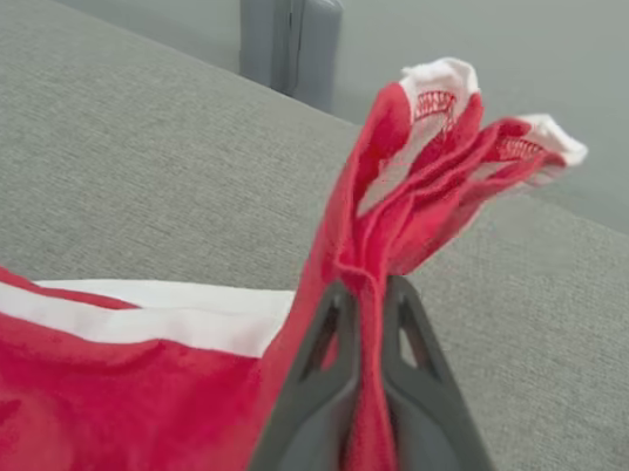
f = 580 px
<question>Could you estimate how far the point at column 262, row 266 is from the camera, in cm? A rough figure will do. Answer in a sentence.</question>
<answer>From where the picture was taken, the point at column 262, row 266 is about 26 cm away.</answer>
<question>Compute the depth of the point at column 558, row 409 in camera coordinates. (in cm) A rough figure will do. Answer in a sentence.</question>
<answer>The point at column 558, row 409 has a depth from the camera of 25 cm.</answer>
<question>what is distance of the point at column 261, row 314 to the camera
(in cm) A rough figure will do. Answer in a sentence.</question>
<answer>The distance from the camera to the point at column 261, row 314 is 24 cm.</answer>
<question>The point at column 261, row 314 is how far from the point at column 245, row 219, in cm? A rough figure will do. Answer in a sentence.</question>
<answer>The distance separating the point at column 245, row 219 and the point at column 261, row 314 is roughly 5 cm.</answer>
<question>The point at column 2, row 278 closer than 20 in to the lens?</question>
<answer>yes</answer>
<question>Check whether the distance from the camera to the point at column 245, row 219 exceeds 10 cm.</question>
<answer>yes</answer>
